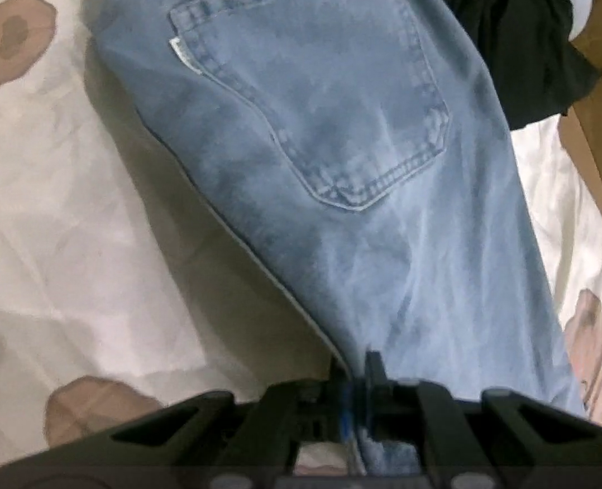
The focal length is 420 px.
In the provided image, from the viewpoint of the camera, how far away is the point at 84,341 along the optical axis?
208mm

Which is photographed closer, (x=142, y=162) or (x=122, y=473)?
(x=122, y=473)

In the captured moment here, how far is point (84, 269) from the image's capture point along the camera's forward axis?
21.5 centimetres

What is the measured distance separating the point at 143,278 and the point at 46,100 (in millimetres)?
130

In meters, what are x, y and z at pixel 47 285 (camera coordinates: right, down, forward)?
(-0.148, 0.022, 0.205)

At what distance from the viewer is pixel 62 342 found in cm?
20.3

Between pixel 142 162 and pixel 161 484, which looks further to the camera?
pixel 142 162

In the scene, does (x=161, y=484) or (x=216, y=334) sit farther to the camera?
(x=216, y=334)

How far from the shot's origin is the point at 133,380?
21.4cm

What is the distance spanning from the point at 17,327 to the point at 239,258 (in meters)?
0.145

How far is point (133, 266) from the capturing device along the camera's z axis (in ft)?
0.736

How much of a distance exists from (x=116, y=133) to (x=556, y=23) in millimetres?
366

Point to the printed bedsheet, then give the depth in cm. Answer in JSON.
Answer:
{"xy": [38, 219], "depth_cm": 20.8}

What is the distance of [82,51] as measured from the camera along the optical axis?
0.214m

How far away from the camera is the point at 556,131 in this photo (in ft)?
1.497

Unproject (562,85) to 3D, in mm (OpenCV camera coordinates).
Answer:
(231, -148, 297)

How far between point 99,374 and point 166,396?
0.137 ft

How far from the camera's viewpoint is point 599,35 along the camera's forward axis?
0.458 metres
